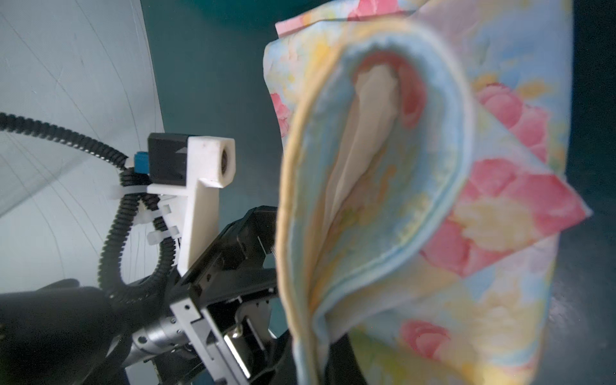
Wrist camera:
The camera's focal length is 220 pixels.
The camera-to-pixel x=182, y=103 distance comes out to 415 mm.
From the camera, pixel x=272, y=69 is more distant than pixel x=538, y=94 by 84 mm.
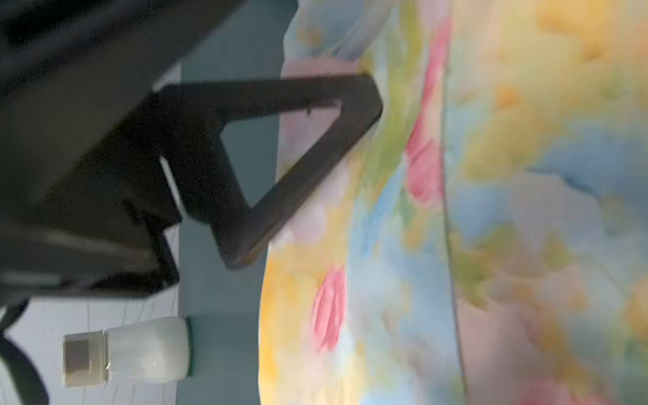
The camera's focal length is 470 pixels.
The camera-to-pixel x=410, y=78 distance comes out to 146 mm.
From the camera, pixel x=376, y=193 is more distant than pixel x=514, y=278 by 49 mm.
